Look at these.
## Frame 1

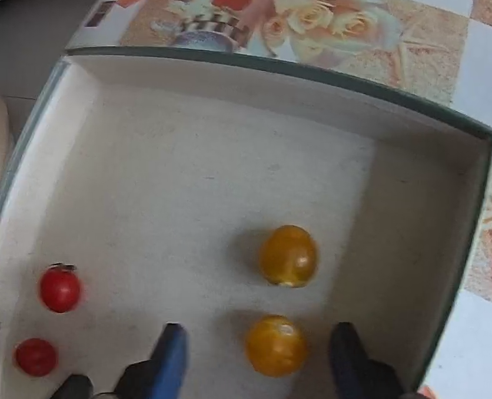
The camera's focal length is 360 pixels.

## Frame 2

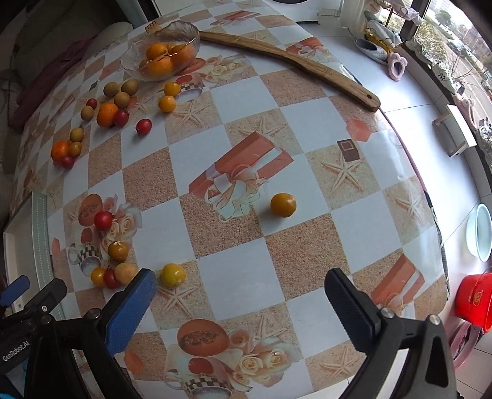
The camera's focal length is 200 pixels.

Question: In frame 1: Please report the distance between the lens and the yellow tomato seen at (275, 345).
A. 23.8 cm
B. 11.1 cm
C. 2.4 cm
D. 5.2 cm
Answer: B

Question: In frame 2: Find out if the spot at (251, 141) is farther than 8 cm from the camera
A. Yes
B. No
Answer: A

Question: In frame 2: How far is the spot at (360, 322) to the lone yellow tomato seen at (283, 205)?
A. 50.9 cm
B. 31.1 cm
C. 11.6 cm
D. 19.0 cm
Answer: C

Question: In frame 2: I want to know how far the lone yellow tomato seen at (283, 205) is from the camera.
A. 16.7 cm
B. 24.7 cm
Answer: A

